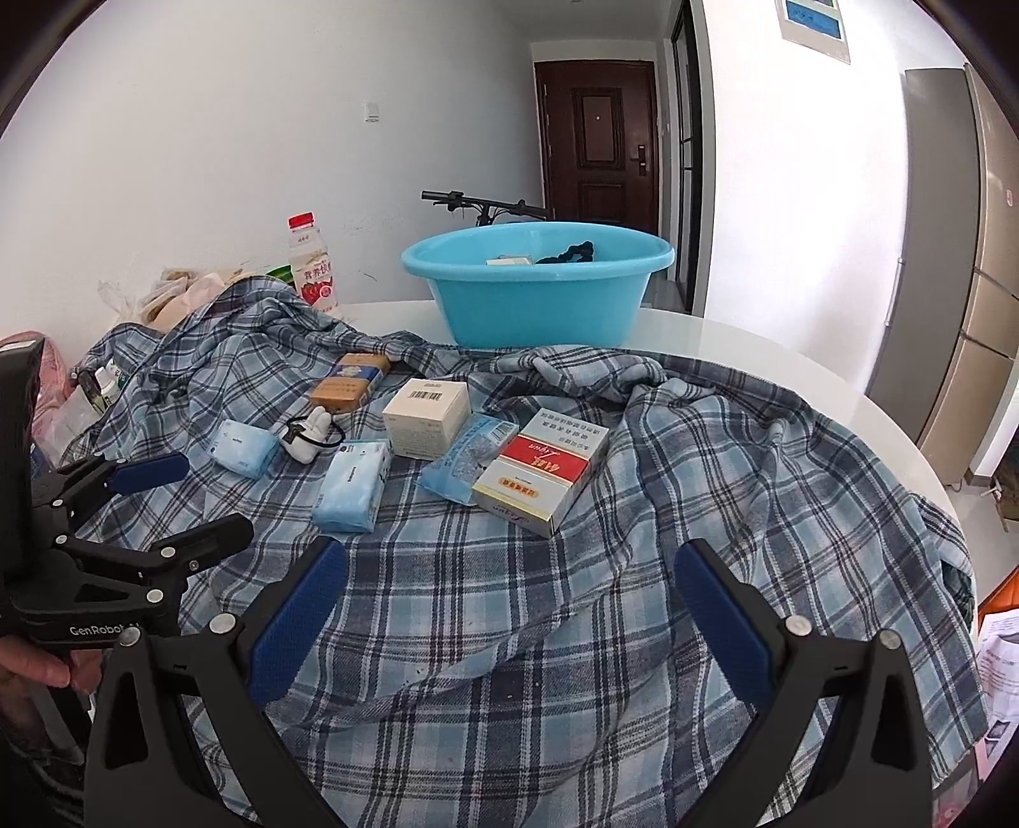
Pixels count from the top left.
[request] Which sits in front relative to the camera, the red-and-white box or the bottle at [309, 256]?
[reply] the red-and-white box
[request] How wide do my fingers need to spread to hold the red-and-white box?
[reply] about 2.2 inches
